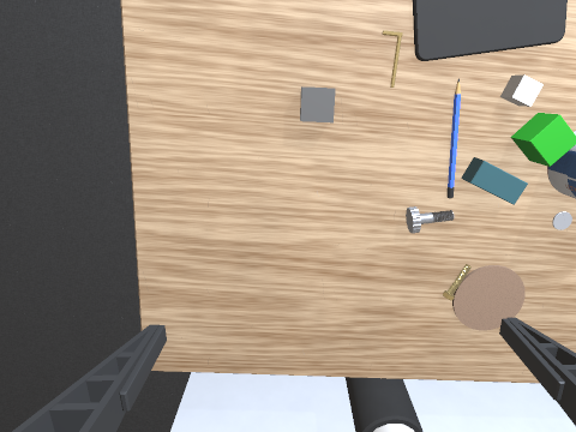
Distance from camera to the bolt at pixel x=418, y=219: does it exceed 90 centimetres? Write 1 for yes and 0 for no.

0

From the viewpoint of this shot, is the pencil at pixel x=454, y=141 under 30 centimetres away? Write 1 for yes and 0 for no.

0

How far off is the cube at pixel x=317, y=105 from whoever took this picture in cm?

Roughly 36.1 centimetres.

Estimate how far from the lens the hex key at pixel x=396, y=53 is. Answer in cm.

Around 37.2 centimetres.

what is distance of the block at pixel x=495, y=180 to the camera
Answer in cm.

Somewhere near 38.9 centimetres.

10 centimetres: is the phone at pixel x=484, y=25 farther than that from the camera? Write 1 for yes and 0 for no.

1

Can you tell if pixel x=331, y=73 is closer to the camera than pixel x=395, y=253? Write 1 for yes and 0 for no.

1

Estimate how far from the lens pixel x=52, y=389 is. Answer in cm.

144.2 centimetres.

